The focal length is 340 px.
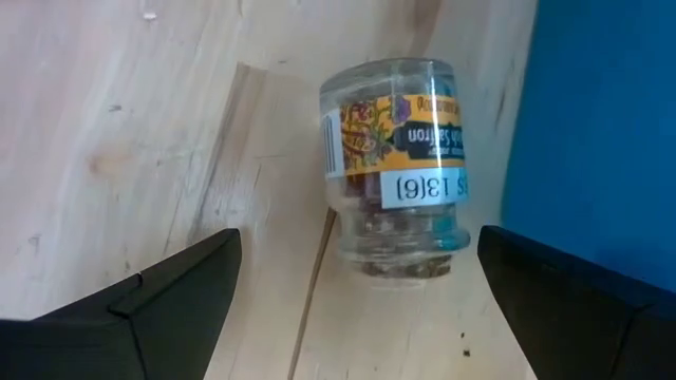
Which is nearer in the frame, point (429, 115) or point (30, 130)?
point (429, 115)

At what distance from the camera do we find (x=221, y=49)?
0.119 m

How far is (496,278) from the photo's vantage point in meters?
0.106

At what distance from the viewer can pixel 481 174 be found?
13.1cm

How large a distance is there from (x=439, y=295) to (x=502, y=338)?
0.030 meters

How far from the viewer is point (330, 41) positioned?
0.411 feet

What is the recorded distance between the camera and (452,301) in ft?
0.413

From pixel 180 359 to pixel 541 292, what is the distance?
8.6 centimetres

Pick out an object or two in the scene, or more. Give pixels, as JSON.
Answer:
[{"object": "small glass spice jar", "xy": [396, 212]}]

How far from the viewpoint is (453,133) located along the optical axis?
88 mm

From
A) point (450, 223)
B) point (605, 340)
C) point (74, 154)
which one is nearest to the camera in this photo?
point (605, 340)

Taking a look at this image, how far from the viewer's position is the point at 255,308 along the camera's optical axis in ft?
0.379

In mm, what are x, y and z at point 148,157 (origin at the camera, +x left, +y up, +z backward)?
(62, 10, -114)

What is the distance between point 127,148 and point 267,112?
0.048 m

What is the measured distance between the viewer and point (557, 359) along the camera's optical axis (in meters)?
0.080

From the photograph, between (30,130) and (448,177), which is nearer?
(448,177)

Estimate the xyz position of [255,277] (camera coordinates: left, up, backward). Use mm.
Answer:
(27, -30, -116)

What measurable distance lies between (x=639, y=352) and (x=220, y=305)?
0.299ft
